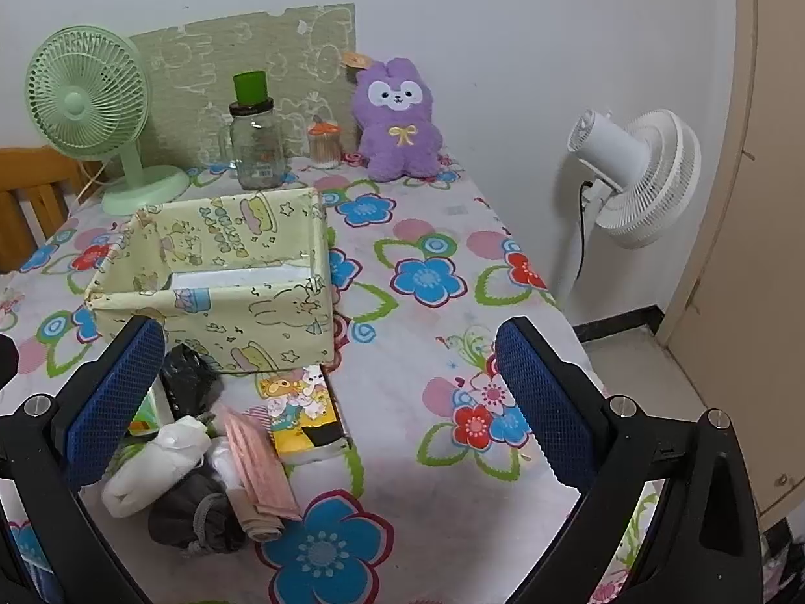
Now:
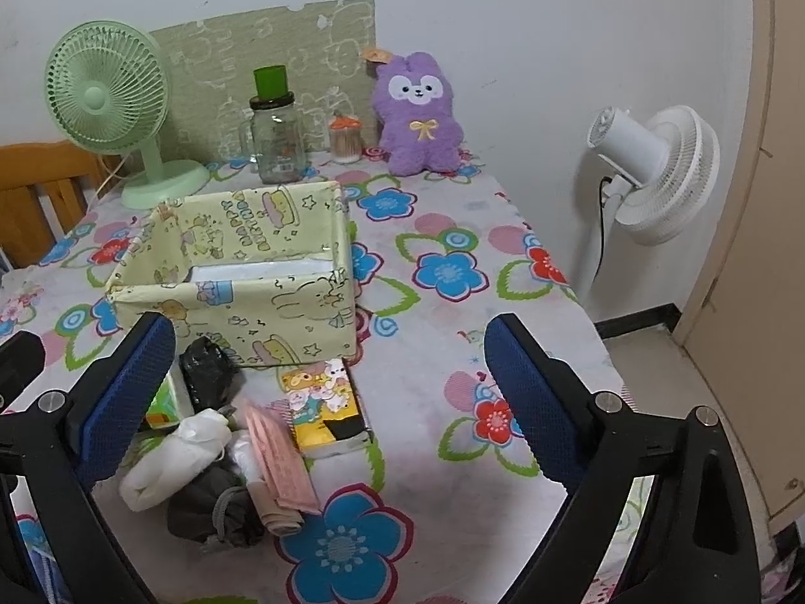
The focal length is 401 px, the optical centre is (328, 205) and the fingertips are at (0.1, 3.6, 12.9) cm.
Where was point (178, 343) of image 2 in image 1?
[166, 347]
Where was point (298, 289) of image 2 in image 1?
[275, 296]
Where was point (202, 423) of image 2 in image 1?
[181, 430]
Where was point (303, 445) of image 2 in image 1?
[281, 451]
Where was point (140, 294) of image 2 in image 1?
[118, 301]
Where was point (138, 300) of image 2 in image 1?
[117, 308]
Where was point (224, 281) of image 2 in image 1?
[201, 289]
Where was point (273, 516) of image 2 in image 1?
[253, 522]
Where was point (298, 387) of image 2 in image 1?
[276, 393]
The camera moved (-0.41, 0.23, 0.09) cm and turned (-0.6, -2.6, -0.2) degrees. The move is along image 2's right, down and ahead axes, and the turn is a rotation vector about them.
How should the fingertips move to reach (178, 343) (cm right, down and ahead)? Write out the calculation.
Same point in image 1: (166, 347)
Lens distortion: too large to triangulate
Estimated depth ≈ 31.0 cm
Right of the camera ≈ -12.8 cm
Down from the camera ≈ 11.7 cm
From the fingertips = (right, down, depth) - fingertips = (-12.8, 11.7, 31.0) - (0.1, 3.6, 12.9) = (-12.9, 8.1, 18.1) cm
Would closing now pinch that exact spot? no
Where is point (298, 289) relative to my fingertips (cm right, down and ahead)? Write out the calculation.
Same point in image 1: (275, 296)
Lens distortion: small
Corrected for the turn = (275, 296) rotated by (0.6, 2.6, 0.2) degrees = (293, 291)
Disparity in x = 293 - 298 = -5 px, too small to triangulate
Estimated depth ≈ 27.8 cm
Right of the camera = (x - centre x) × depth / focal length = (298 - 328) × 27.8 / 401 = -2.1 cm
Down from the camera = (y - centre y) × depth / focal length = (289 - 205) × 27.8 / 401 = 5.8 cm
From the fingertips = (right, down, depth) - fingertips = (-2.1, 5.8, 27.8) - (0.1, 3.6, 12.9) = (-2.2, 2.2, 14.9) cm
Would closing now pinch that exact spot? no
